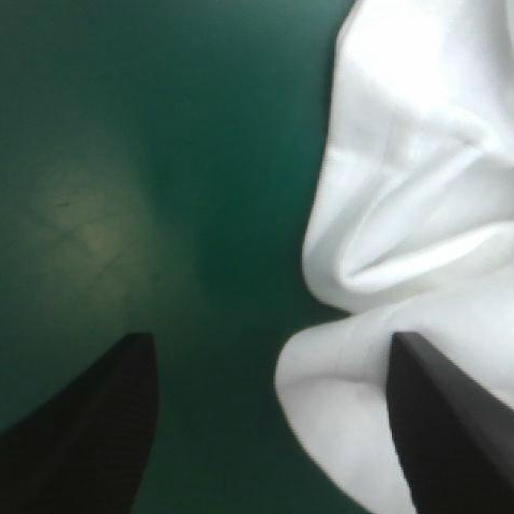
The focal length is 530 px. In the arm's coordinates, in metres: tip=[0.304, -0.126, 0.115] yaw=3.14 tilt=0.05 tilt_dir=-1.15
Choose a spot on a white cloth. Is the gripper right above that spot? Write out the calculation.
White cloth: at (463, 227)
Where the gripper would land: (278, 300)
Error right in the picture ~ 0.049 m
Error up in the picture ~ 0.023 m
Picture right, in the arm's axes = (cos(yaw), sin(yaw)) = (cos(3.14), sin(3.14)) = (-1.000, 0.002)
Picture up, in the arm's axes = (-sin(yaw), cos(yaw)) = (-0.002, -1.000)
Move = error right * picture right + error up * picture up = 0.049 * (-1.000, 0.002) + 0.023 * (-0.002, -1.000) = (-0.049, -0.023) m
Target = tip + move = (0.304, -0.126) + (-0.049, -0.023) = (0.255, -0.149) m
Length of the move = sqrt((-0.049)**2 + (-0.023)**2) = 0.054 m
Lined up (within 0.02 m)? 0.054 >= 0.02, so no
